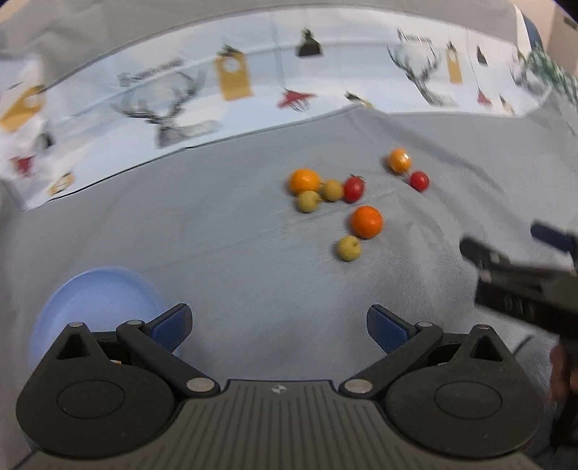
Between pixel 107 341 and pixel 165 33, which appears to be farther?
pixel 165 33

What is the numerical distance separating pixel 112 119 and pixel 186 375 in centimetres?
55.3

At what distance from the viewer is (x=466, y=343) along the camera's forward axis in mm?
72

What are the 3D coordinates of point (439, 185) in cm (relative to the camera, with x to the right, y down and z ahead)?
(23.8, -8.5, 34.8)

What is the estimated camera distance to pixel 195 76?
43.0 cm

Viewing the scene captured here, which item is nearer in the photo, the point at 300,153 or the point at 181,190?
the point at 181,190

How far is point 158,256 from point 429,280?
31.1 centimetres

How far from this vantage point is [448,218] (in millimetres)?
312

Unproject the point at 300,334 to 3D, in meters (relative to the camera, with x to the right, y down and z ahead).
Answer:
(0.018, 0.087, 0.241)

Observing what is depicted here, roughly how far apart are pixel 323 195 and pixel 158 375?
306 mm

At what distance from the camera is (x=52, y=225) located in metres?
0.316

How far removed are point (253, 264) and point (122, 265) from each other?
6.43 inches

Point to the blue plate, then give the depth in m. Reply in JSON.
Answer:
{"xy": [90, 300], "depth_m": 0.246}

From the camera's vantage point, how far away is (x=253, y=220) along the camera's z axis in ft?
1.052

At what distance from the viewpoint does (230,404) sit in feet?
0.173

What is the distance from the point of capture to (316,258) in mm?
289

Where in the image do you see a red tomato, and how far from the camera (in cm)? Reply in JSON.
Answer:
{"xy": [418, 181], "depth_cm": 33.9}

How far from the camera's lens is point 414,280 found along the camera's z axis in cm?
26.5

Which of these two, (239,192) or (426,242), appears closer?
(426,242)

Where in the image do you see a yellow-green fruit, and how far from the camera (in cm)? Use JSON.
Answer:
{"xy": [348, 248], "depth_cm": 27.9}
